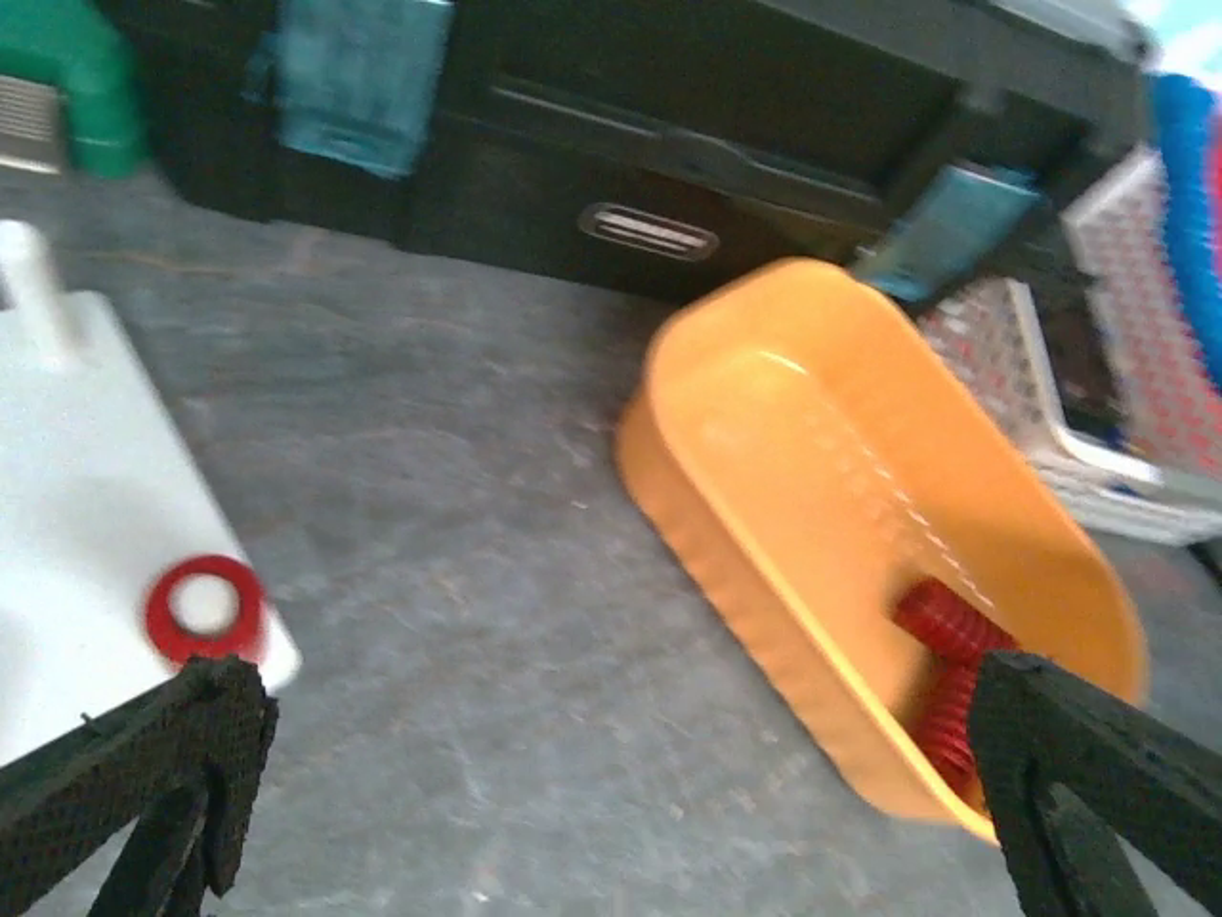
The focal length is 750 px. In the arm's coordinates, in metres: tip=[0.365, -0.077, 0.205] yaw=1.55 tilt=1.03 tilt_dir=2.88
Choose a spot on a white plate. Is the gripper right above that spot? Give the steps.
White plate: pixel (75, 516)
Where the gripper would land: (422, 841)
Error right in the image ≈ -0.129 m
Error up in the image ≈ 0.090 m
Image right, in the arm's axes = (cos(yaw), sin(yaw)) = (cos(1.55), sin(1.55)) = (0.021, 1.000)
Image up, in the arm's axes = (-sin(yaw), cos(yaw)) = (-1.000, 0.021)
Move = error right · image right + error up · image up = -0.129 · (0.021, 1.000) + 0.090 · (-1.000, 0.021) = (-0.093, -0.127) m
Goal = tip + move = (0.365, -0.077) + (-0.093, -0.127) = (0.272, -0.204) m
Distance to move = √((-0.093)² + (-0.127)²) = 0.157 m
Lined up (within 0.02 m)? 0.157 ≥ 0.02, so no
